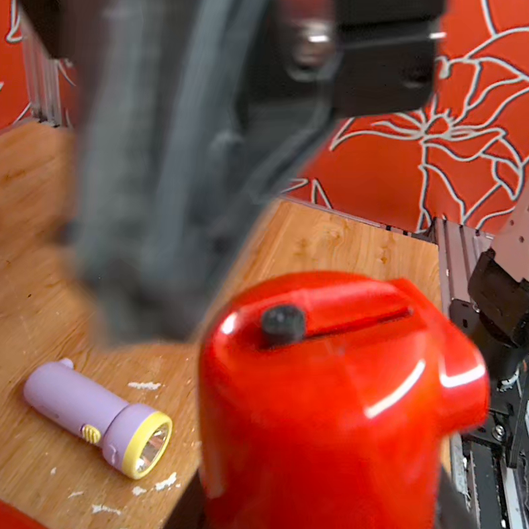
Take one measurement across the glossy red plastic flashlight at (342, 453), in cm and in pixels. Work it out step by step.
True span ≈ 3.3 cm
Edges: (202, 453), (438, 453)
Apparent span = 438 - 202 = 236 px
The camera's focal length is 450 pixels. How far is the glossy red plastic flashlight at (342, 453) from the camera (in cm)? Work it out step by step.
Distance = focal length × true span / apparent span = 450 × 3.3 / 236 = 6.3 cm
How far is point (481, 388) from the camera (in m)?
0.066
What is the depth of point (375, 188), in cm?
80.7
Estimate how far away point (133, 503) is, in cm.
34.0
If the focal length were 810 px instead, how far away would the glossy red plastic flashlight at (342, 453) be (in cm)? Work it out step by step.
Distance = focal length × true span / apparent span = 810 × 3.3 / 236 = 11.3 cm
